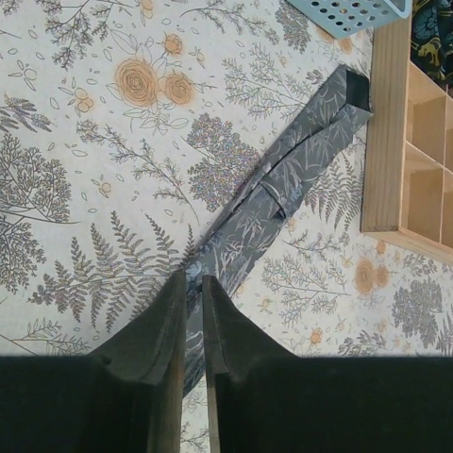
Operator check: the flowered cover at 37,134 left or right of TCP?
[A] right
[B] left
B

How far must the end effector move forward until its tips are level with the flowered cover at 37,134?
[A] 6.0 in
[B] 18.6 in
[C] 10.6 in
A

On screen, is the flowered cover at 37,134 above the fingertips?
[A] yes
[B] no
A

